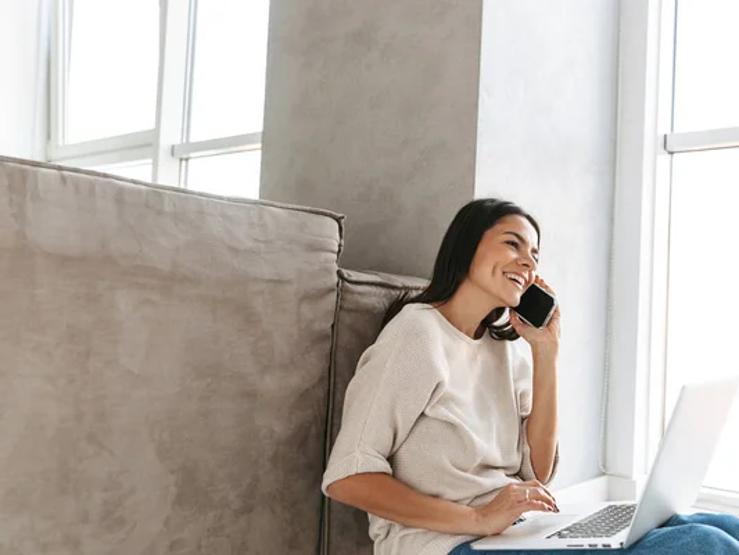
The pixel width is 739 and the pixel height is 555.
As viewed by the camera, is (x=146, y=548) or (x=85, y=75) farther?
(x=85, y=75)

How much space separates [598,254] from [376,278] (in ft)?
2.54

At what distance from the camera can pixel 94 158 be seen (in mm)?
3328

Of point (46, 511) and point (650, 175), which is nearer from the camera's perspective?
point (46, 511)

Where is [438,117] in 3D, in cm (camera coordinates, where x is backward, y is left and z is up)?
(-178, -16, 37)

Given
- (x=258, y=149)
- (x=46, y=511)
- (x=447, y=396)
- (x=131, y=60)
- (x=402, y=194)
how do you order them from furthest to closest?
(x=131, y=60) > (x=258, y=149) > (x=402, y=194) > (x=447, y=396) > (x=46, y=511)

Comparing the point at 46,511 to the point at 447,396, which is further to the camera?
the point at 447,396

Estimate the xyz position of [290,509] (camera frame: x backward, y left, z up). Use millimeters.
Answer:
(-1398, 141, -416)

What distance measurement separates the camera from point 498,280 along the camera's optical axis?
140 cm

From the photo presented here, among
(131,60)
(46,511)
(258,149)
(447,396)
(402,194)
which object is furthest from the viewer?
(131,60)

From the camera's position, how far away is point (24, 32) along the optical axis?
3.53 metres

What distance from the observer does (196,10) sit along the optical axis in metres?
3.01

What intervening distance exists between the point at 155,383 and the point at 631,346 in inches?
52.1

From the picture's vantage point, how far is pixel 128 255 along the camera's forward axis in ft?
3.81

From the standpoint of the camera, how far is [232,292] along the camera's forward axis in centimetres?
130

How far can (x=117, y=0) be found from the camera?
340cm

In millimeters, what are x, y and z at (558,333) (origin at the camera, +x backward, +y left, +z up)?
(-1514, -367, -109)

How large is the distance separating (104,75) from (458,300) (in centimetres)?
259

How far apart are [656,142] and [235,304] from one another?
133 cm

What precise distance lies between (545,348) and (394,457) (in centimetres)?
39

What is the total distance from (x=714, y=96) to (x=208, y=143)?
1.66m

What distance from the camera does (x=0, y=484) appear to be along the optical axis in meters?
1.03

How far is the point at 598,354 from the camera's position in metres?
2.06
